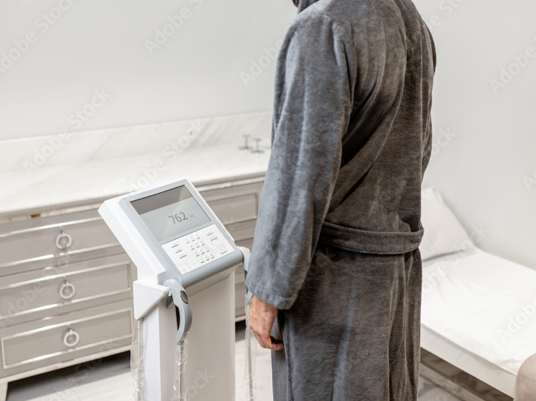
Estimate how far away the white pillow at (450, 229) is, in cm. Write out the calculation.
Opposite edges: (430, 187), (430, 259)
Physical size ≈ 32.4 cm
Apparent size = 259 - 187 = 72 px
Focal length ≈ 610 px
Depth = focal length × physical size / apparent size = 610 × 32.4 / 72 = 274.5 cm
